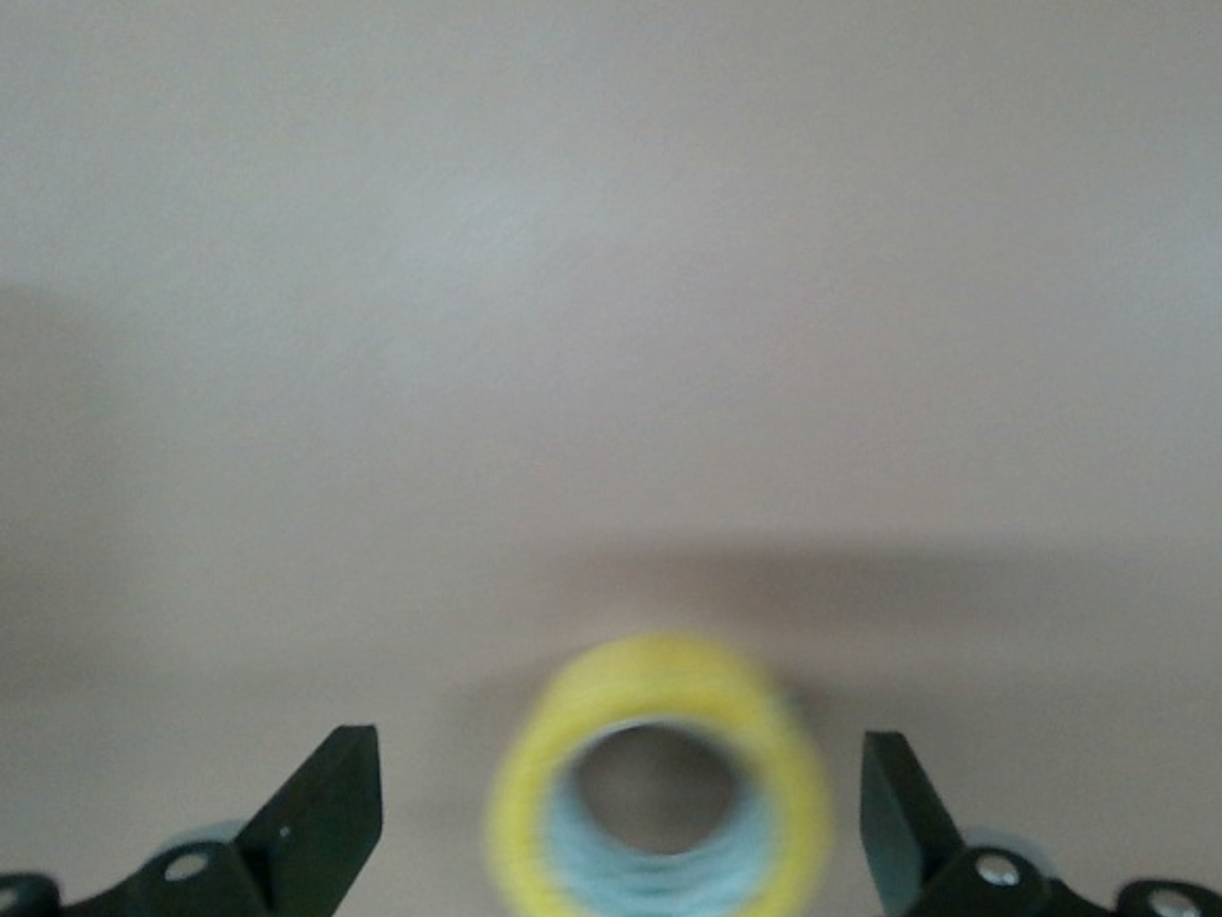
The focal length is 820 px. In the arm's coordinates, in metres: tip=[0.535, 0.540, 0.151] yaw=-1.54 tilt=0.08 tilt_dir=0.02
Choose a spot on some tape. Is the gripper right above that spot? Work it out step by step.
Tape: at (590, 894)
Spot straight below the gripper: (653, 585)
Offset right in the image ≈ -0.021 m
Offset up in the image ≈ -0.096 m
Image right, in the arm's axes = (cos(yaw), sin(yaw)) = (cos(-1.54), sin(-1.54)) = (0.031, -1.000)
Image up, in the arm's axes = (-sin(yaw), cos(yaw)) = (1.000, 0.031)
Move = offset right × image right + offset up × image up = -0.021 × (0.031, -1.000) + (-0.096) × (1.000, 0.031) = (-0.097, 0.018) m
Goal = tip + move = (0.535, 0.540) + (-0.097, 0.018) = (0.438, 0.558) m
Distance to move = √((-0.097)² + 0.018²) = 0.099 m
Lined up (within 0.02 m)? 0.099 ≥ 0.02, so no
